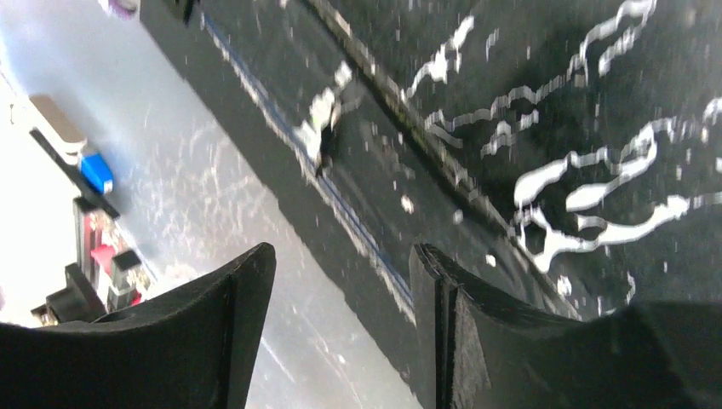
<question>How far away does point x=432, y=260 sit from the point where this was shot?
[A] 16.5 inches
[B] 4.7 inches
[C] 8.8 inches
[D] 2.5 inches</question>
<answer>[B]</answer>
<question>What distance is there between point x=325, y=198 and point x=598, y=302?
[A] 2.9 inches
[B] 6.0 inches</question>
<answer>[B]</answer>
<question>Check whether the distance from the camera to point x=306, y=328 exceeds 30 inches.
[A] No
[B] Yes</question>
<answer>[A]</answer>
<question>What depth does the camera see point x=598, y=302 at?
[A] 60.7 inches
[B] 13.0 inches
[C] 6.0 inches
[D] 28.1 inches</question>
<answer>[C]</answer>
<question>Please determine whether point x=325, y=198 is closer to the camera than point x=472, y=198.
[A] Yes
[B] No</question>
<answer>[B]</answer>
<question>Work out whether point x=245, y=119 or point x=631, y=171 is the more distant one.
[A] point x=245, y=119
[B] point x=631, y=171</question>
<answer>[A]</answer>
